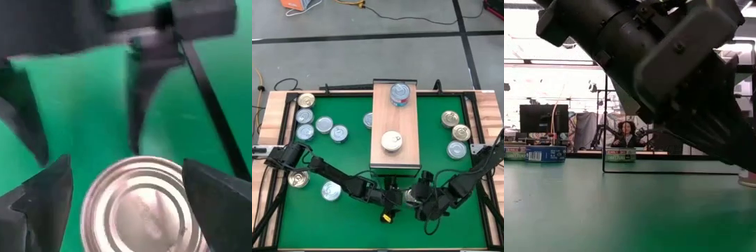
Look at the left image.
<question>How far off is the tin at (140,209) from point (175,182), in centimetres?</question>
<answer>3.2 centimetres</answer>
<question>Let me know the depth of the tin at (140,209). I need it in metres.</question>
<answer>0.163 metres</answer>
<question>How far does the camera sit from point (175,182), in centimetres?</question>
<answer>17.0 centimetres</answer>
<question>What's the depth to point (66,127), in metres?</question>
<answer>0.196 metres</answer>
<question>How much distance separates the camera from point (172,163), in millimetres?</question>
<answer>177 millimetres</answer>
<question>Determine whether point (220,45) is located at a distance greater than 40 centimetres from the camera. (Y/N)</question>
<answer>N</answer>
